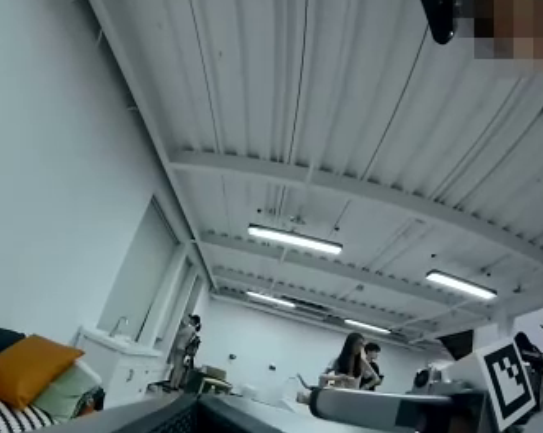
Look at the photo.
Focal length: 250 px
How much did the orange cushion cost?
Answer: The photo can't tell us its price.
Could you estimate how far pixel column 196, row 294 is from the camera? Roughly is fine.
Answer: 4.7 meters.
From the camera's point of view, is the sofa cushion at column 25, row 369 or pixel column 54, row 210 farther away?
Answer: Pixel column 54, row 210.
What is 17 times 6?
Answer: 102
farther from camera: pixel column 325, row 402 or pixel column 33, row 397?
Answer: Pixel column 33, row 397.
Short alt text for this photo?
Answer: Tilted low view of a bright, white-ceilinged room
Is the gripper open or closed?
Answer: Can't tell; its jaws aren't clearly visible.
